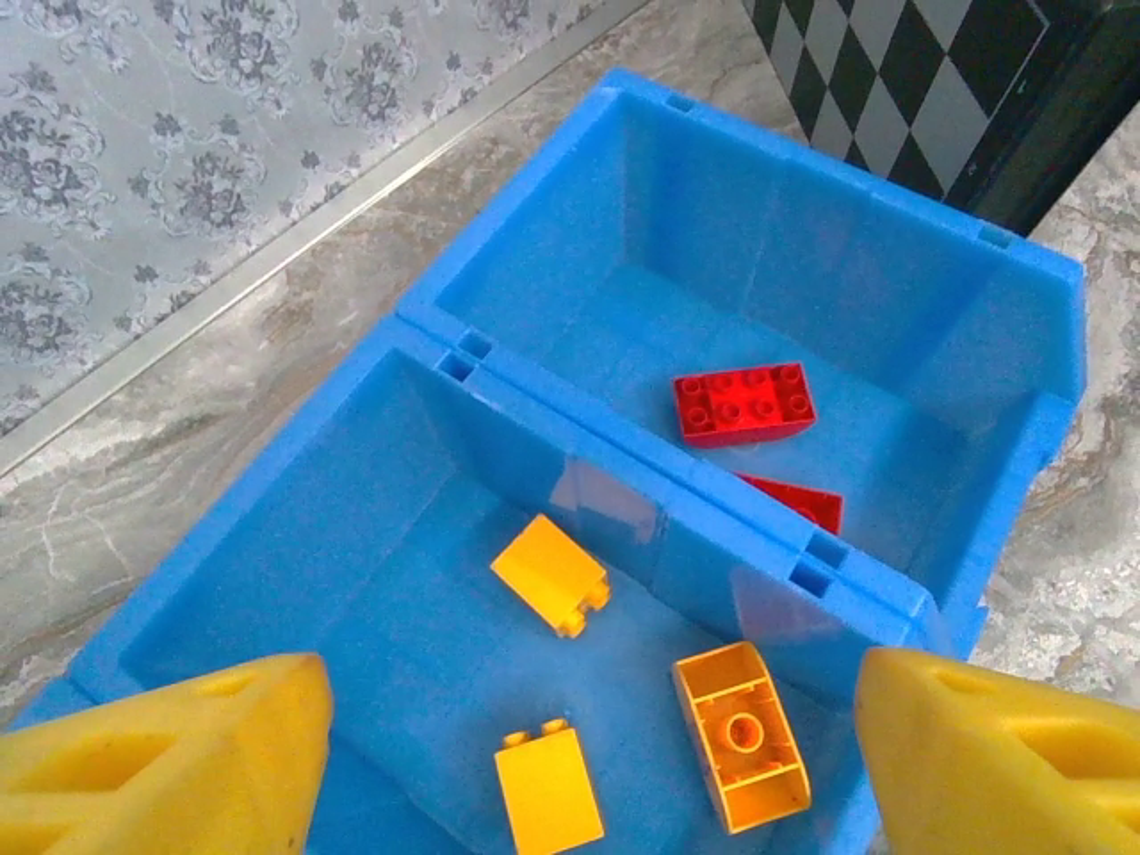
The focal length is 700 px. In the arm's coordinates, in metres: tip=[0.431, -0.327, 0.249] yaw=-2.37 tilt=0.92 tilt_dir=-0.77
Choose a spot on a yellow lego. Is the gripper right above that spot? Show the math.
Yellow lego: at (544, 779)
Spot straight below the gripper: (614, 758)
Offset right in the image ≈ -0.026 m
Offset up in the image ≈ -0.008 m
Image right, in the arm's axes = (cos(yaw), sin(yaw)) = (cos(-2.37), sin(-2.37)) = (-0.717, -0.697)
Image up, in the arm's axes = (-sin(yaw), cos(yaw)) = (0.697, -0.717)
Move = offset right × image right + offset up × image up = -0.026 × (-0.717, -0.697) + (-0.008) × (0.697, -0.717) = (0.013, 0.024) m
Target = tip + move = (0.431, -0.327) + (0.013, 0.024) = (0.444, -0.303) m
Distance to move = √(0.013² + 0.024²) = 0.027 m
Lined up (within 0.02 m)? 0.027 ≥ 0.02, so no
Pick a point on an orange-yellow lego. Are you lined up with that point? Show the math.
Orange-yellow lego: at (754, 770)
Spot straight below the gripper: (614, 758)
Offset right in the image ≈ 0.052 m
Offset up in the image ≈ -0.006 m
Image right, in the arm's axes = (cos(yaw), sin(yaw)) = (cos(-2.37), sin(-2.37)) = (-0.717, -0.697)
Image up, in the arm's axes = (-sin(yaw), cos(yaw)) = (0.697, -0.717)
Move = offset right × image right + offset up × image up = 0.052 × (-0.717, -0.697) + (-0.006) × (0.697, -0.717) = (-0.041, -0.032) m
Target = tip + move = (0.431, -0.327) + (-0.041, -0.032) = (0.390, -0.359) m
Distance to move = √((-0.041)² + (-0.032)²) = 0.052 m
Lined up (within 0.02 m)? 0.052 ≥ 0.02, so no
